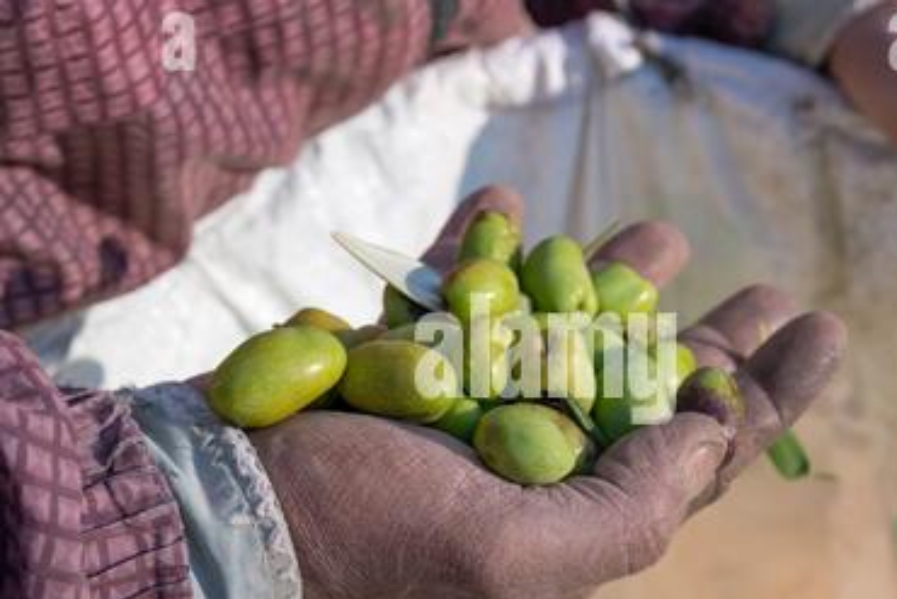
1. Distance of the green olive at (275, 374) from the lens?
About 15.8 in
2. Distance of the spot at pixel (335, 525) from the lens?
About 15.4 in
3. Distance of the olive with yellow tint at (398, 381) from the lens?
About 16.1 in
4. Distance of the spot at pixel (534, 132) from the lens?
About 21.9 in
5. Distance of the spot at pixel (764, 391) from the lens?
About 17.9 in
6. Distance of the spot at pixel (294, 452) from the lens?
About 15.7 in
